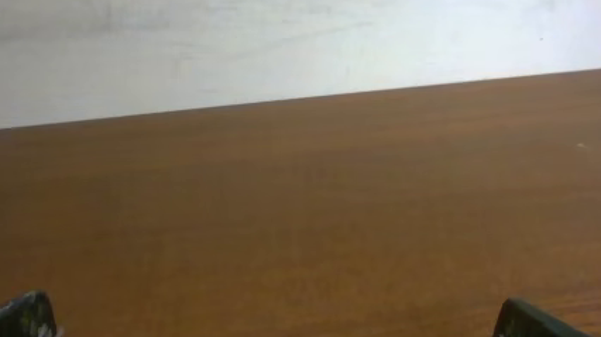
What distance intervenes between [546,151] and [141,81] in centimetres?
49.1

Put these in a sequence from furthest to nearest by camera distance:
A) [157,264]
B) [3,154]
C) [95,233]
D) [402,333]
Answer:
[3,154]
[95,233]
[157,264]
[402,333]

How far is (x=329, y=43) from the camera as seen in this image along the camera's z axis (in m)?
0.60

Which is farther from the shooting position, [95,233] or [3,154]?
[3,154]

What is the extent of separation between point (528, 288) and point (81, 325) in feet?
1.02

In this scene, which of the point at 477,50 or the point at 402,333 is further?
the point at 477,50

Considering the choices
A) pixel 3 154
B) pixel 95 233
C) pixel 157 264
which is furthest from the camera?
pixel 3 154

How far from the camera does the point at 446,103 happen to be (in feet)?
1.94

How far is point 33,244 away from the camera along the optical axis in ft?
1.29

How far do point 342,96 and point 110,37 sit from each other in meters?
0.31

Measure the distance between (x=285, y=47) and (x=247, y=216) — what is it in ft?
0.90

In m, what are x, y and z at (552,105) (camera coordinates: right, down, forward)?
(0.308, -0.078, 0.567)

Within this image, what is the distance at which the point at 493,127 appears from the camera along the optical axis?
0.53 metres

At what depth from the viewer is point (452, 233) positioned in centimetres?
37.6

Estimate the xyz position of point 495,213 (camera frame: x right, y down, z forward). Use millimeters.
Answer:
(165, 38, 395)

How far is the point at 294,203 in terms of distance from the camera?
423 mm

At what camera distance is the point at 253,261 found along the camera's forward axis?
0.36 meters

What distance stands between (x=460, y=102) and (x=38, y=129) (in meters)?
0.56

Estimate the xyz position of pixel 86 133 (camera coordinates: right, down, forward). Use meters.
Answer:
(-0.276, -0.046, 0.579)

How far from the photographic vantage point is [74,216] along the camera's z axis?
42.5 cm

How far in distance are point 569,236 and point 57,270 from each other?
0.41 metres

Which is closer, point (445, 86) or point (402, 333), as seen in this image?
point (402, 333)

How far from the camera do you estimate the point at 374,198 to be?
1.392 feet
